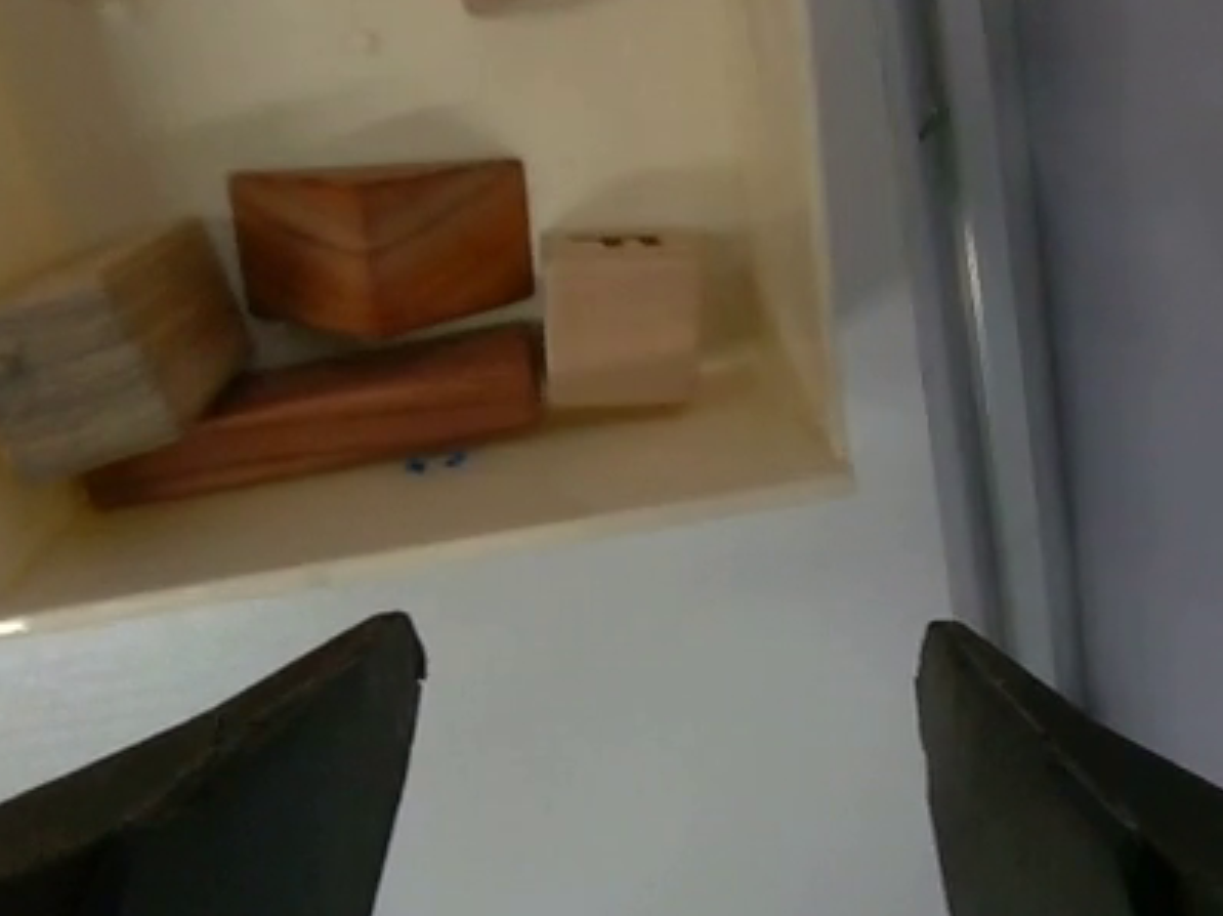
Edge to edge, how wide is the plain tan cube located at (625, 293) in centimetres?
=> 3.0 cm
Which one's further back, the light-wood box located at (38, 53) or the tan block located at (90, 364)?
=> the light-wood box
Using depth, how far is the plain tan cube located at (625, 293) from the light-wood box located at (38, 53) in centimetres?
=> 12.4 cm
